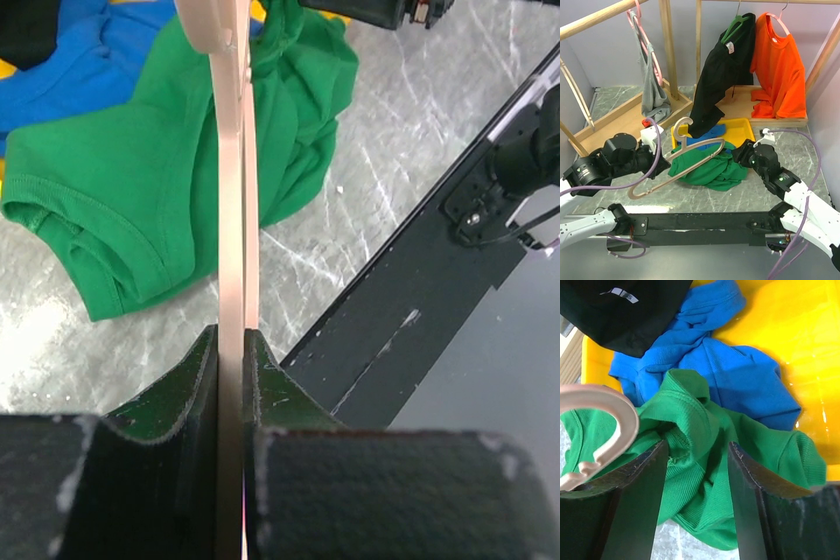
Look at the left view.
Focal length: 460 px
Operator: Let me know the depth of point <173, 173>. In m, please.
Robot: 0.332 meters.
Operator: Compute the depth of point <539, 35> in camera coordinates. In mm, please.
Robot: 601 millimeters.
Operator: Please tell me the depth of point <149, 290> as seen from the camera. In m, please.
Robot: 0.326 meters.
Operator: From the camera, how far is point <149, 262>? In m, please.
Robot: 0.321 meters.
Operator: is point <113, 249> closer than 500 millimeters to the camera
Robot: Yep.
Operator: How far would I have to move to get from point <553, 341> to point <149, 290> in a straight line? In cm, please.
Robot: 46.2 centimeters.
